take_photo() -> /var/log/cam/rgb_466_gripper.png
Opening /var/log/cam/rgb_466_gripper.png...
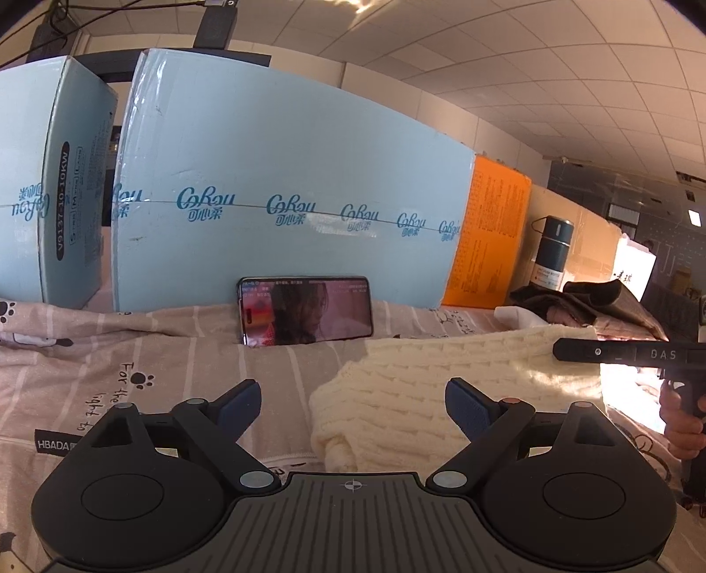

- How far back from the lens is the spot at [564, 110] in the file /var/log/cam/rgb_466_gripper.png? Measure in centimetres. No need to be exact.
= 287
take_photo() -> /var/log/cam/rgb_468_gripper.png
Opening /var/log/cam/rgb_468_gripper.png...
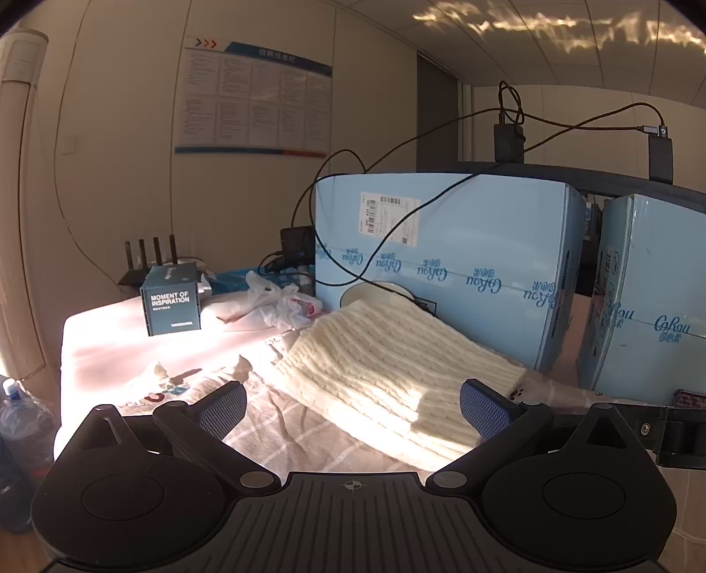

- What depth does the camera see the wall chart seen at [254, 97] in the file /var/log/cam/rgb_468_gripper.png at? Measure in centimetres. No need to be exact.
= 170
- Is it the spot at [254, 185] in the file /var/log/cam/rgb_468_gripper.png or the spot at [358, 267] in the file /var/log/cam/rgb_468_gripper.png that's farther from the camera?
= spot at [254, 185] in the file /var/log/cam/rgb_468_gripper.png
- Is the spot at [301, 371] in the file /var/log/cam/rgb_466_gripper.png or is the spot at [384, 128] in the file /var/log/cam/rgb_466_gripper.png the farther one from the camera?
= spot at [384, 128] in the file /var/log/cam/rgb_466_gripper.png
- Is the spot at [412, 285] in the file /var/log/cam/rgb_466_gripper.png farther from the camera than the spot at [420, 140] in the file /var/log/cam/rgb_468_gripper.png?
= No.
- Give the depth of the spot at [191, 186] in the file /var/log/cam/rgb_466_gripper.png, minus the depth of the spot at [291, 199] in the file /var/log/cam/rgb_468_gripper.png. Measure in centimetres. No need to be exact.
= -187
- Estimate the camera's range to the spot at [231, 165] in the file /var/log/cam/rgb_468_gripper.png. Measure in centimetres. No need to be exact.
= 174
